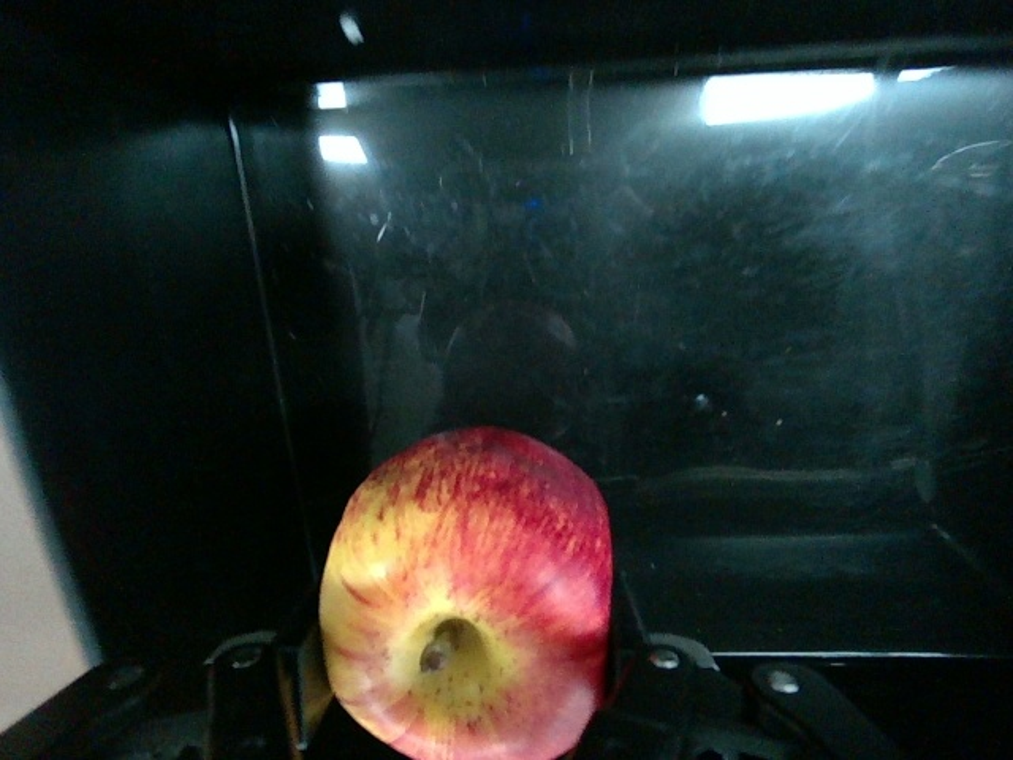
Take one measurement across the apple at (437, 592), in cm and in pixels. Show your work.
Real size: about 5.9 cm
Opposite edges: (320, 592), (610, 592)
Apparent size = 610 - 320 = 290 px
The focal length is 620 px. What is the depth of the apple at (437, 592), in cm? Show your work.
Depth = focal length * real size / apparent size = 620 * 5.9 / 290 = 12.6 cm
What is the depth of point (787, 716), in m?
0.10
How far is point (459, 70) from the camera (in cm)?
18.0
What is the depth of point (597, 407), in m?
0.21
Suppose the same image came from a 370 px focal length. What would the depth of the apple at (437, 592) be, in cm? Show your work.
Depth = focal length * real size / apparent size = 370 * 5.9 / 290 = 7.5 cm
